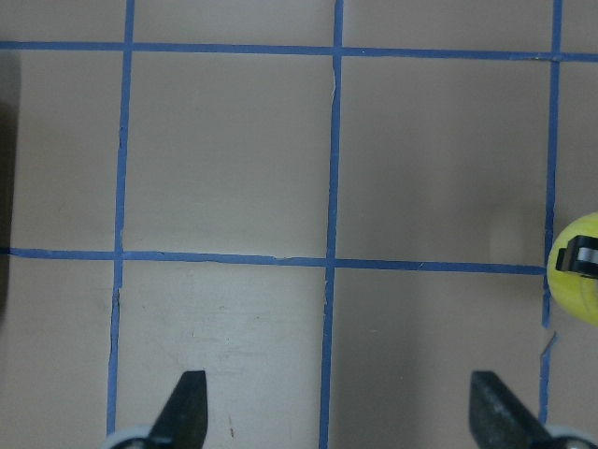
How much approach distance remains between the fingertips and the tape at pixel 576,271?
approximately 0.175 metres
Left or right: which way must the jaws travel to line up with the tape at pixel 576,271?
right
